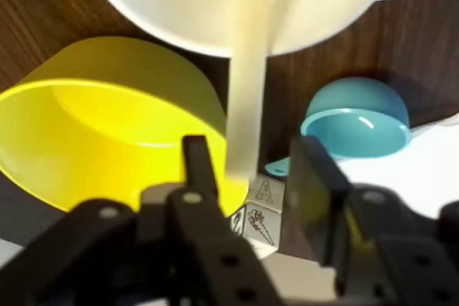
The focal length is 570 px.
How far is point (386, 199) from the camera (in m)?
0.126
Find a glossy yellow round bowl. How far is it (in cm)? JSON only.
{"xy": [84, 129], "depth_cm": 44.2}
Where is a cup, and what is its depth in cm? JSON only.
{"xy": [355, 119], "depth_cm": 34.4}
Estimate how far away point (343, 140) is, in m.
0.358
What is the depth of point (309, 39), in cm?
17.8
